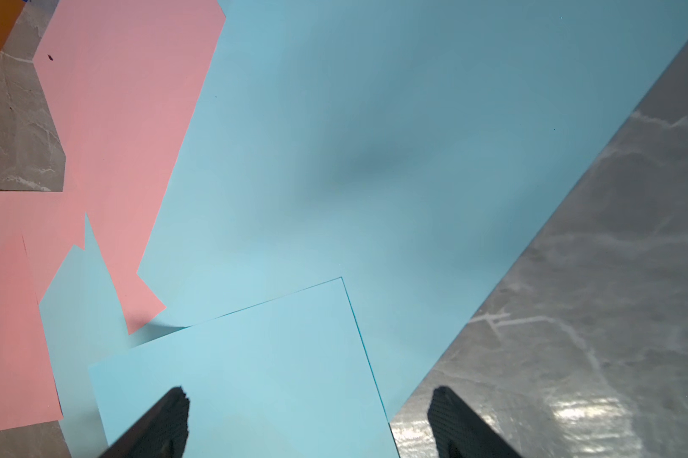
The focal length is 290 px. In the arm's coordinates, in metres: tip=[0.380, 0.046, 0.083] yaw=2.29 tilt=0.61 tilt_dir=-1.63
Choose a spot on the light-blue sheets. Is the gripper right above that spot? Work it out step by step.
Light-blue sheets: pixel (263, 387)
Spot straight below the gripper: (368, 331)
Error right in the picture ≈ -0.071 m
Error up in the picture ≈ -0.048 m
Picture right, in the arm's axes = (cos(yaw), sin(yaw)) = (cos(2.29), sin(2.29)) = (-0.659, 0.752)
Picture up, in the arm's axes = (-sin(yaw), cos(yaw)) = (-0.752, -0.659)
Move = error right × picture right + error up × picture up = -0.071 × (-0.659, 0.752) + (-0.048) × (-0.752, -0.659) = (0.083, -0.022) m
Goal = tip + move = (0.380, 0.046) + (0.083, -0.022) = (0.463, 0.024) m
Distance to move = √(0.083² + (-0.022)²) = 0.086 m
Lined up (within 0.02 m)? 0.086 ≥ 0.02, so no
